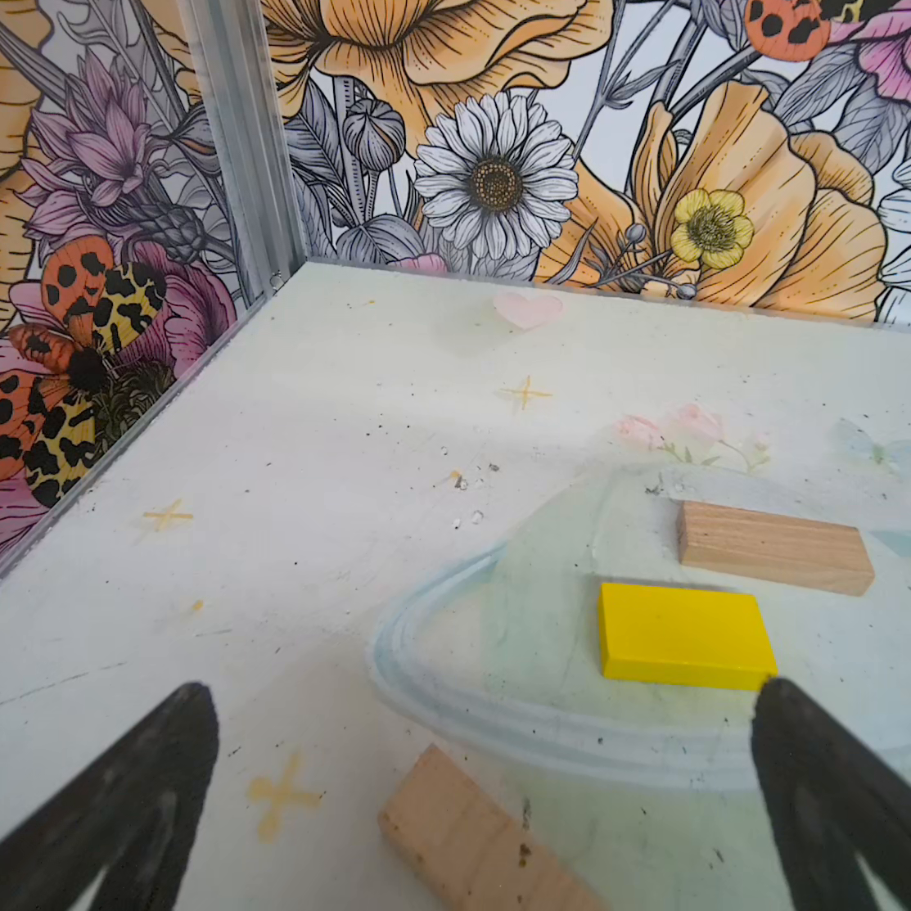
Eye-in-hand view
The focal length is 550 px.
[request] what length is the yellow cube seen at (679, 636)
[reply] 62 mm.
[request] Tell me the distance between the camera and the yellow cube seen at (679, 636).
[reply] 205 mm.
